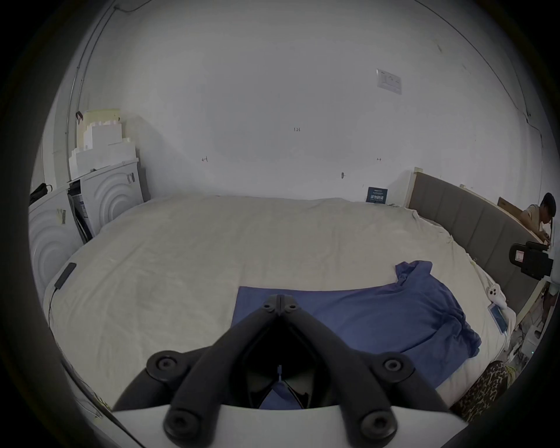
The surface at [393, 316] and the surface at [342, 134]: which of them is farther from the lens? -> surface at [342, 134]
Can you tell me which is farther away, the surface at [242, 306] or the surface at [298, 195]? -> surface at [298, 195]
For the surface at [399, 307] and the surface at [248, 87], whose distance to the camera is larger? -> surface at [248, 87]
From this vantage point, how far off is the surface at [389, 210], in mm? -> 957
Using depth, how far is the surface at [242, 306] from the surface at [393, 316], in mm? -> 375
What distance is there between the surface at [248, 87] and the surface at [298, 195], in mm? -> 836
